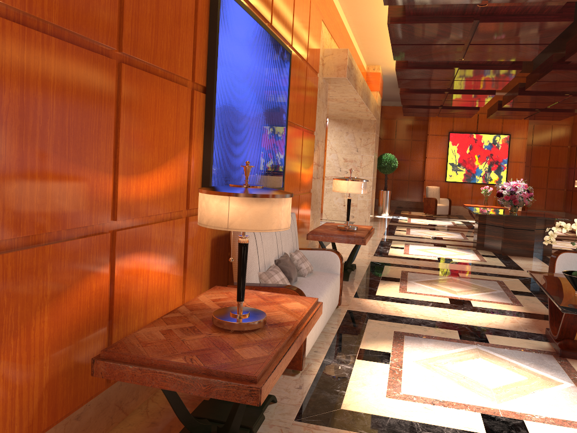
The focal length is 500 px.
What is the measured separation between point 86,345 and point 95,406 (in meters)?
0.39

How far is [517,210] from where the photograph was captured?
953 cm

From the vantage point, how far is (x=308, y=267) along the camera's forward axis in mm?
4556

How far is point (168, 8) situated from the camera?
2.74m

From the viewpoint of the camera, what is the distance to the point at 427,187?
1696 cm

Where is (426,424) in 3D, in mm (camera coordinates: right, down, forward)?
(776, 1277, 2800)

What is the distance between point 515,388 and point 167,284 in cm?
240

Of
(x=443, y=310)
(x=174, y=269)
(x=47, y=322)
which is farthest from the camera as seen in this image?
(x=443, y=310)

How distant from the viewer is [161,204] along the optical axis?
9.25ft

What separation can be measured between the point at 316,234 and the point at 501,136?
1303 cm

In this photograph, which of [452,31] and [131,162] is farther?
[452,31]

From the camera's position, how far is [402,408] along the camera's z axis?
2.97 m

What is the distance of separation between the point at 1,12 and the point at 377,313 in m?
4.13

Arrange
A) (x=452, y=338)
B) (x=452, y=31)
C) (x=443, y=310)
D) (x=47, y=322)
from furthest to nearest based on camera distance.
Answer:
1. (x=452, y=31)
2. (x=443, y=310)
3. (x=452, y=338)
4. (x=47, y=322)

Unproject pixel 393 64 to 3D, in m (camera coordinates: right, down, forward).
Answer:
(2.73, -3.44, 13.04)

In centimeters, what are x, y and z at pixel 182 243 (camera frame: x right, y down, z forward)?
(-66, 29, 311)

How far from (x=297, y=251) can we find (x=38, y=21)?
322 centimetres

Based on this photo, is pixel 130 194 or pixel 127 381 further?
pixel 130 194

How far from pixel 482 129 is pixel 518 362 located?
14585 mm

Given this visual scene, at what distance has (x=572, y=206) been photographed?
58.2 ft

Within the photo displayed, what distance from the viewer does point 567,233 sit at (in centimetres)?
1337

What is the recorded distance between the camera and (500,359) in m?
3.86

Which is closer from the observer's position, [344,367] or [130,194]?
[130,194]
